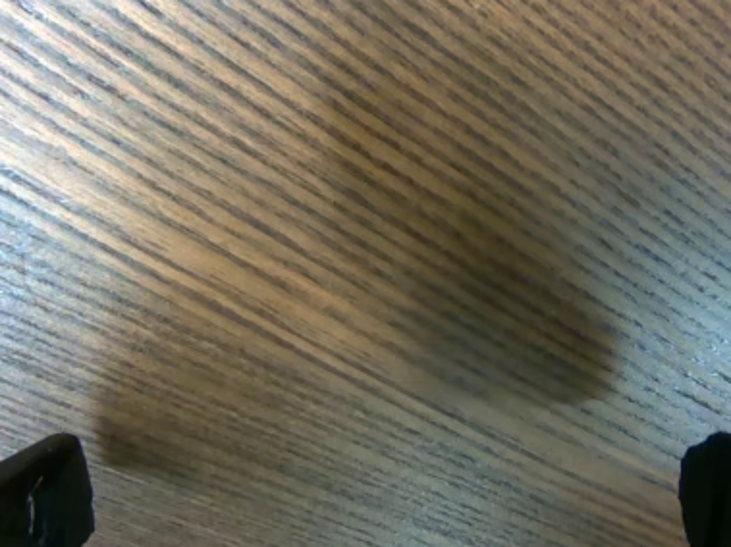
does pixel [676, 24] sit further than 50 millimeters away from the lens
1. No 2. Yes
2. Yes
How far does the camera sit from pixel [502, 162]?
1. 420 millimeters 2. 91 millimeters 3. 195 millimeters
2. 91 millimeters
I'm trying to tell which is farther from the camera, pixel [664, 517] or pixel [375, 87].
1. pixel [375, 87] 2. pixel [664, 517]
2. pixel [664, 517]
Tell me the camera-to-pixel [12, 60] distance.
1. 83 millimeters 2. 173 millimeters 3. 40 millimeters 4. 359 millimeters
1. 83 millimeters
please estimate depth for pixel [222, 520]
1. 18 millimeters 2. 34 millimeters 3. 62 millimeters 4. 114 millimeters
4. 114 millimeters
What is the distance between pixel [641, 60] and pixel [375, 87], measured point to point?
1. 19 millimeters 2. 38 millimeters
2. 38 millimeters
